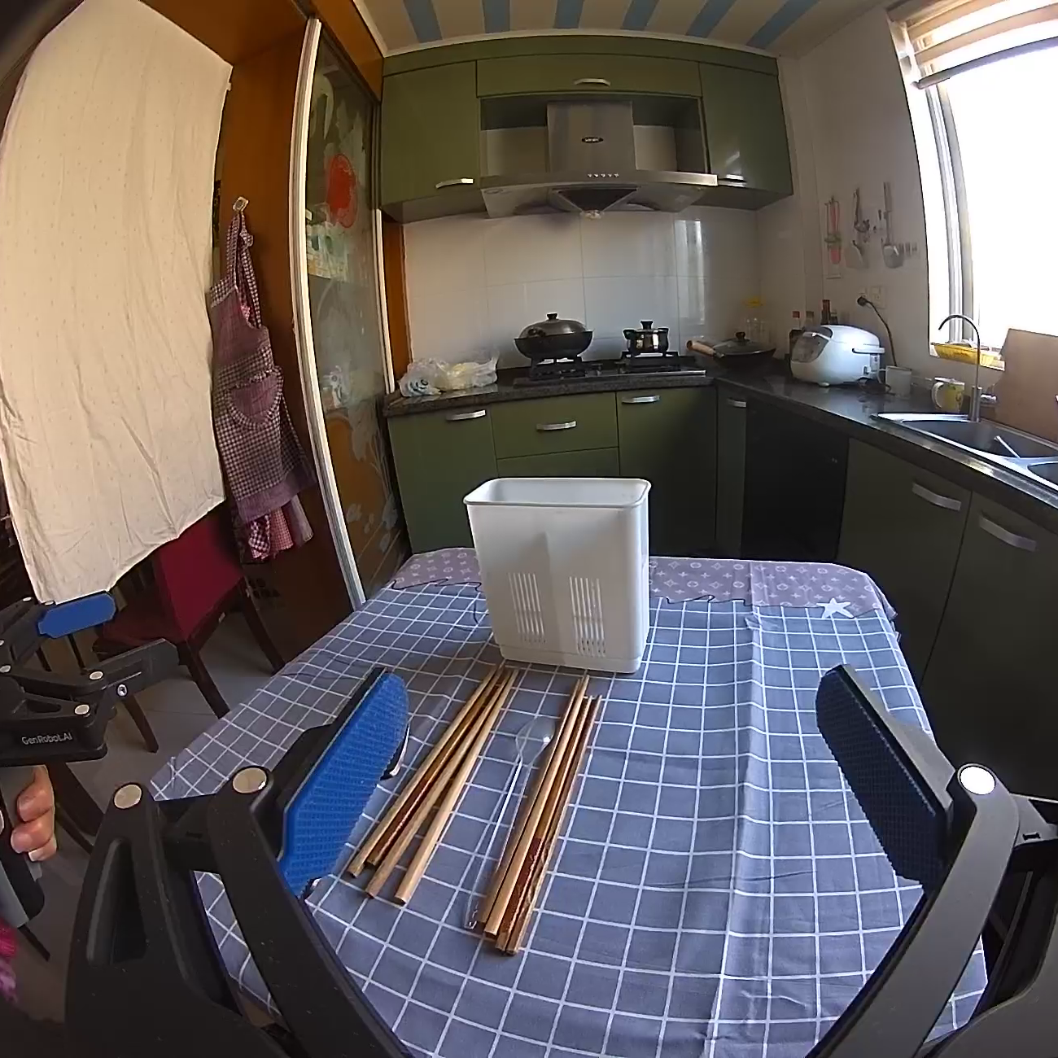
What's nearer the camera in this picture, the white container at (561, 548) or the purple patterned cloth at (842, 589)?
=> the white container
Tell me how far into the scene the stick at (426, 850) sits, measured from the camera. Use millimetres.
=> approximately 259 mm
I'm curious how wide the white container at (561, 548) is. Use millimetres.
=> approximately 140 mm
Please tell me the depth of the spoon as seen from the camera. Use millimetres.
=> approximately 357 mm
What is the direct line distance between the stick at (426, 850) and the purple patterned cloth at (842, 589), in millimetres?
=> approximately 485 mm
